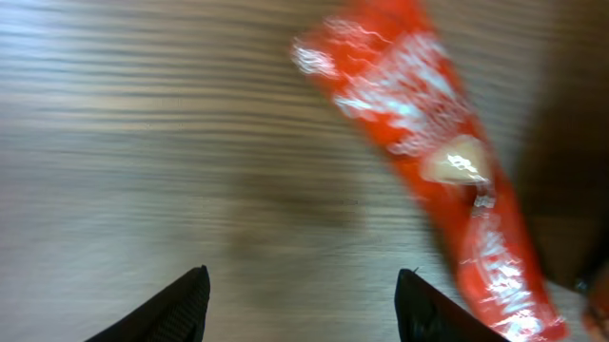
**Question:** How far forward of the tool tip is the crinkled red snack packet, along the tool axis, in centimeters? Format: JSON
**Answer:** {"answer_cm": 2.1}

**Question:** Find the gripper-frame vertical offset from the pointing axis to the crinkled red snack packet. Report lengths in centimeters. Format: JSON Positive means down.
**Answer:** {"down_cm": -6.4}

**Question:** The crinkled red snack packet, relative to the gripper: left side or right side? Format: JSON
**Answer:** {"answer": "right"}

